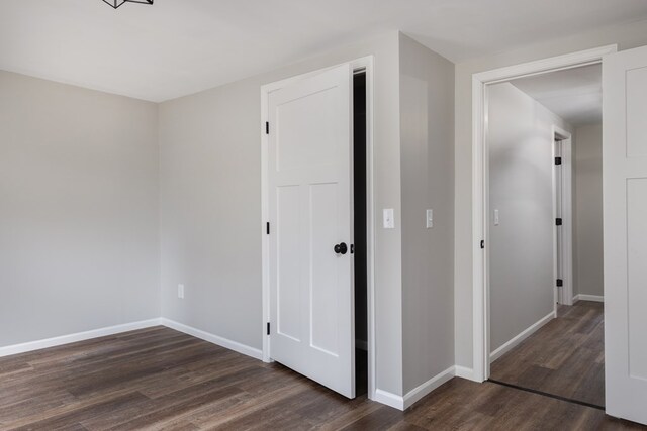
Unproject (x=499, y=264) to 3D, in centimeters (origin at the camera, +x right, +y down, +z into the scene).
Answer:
(142, 40, 351)

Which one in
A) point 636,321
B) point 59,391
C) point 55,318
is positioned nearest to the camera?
point 636,321

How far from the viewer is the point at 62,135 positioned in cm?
384

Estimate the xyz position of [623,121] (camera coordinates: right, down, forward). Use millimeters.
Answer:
(1683, -528, 2441)

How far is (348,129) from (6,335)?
3.22 meters

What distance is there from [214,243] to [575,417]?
116 inches

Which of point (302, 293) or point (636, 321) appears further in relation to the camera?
point (302, 293)

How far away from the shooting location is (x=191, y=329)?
4.16 m

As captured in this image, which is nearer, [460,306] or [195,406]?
[195,406]

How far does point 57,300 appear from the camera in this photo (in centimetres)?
381

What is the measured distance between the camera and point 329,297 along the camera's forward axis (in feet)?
9.30

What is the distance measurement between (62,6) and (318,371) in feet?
8.61

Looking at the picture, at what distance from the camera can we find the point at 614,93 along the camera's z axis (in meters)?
2.47

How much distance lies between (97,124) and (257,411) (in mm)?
3041

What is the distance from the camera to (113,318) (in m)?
4.19

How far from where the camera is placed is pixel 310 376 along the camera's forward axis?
2.98 metres

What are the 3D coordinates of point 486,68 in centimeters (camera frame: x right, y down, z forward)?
(114, -103, 303)

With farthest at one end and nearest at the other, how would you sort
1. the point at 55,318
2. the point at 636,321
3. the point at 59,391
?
the point at 55,318 → the point at 59,391 → the point at 636,321

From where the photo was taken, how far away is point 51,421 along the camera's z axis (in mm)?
2471

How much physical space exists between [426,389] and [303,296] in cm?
100

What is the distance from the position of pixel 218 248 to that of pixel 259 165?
0.90 meters

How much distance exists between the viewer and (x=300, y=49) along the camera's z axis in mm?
2961

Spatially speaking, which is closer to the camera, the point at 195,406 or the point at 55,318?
the point at 195,406
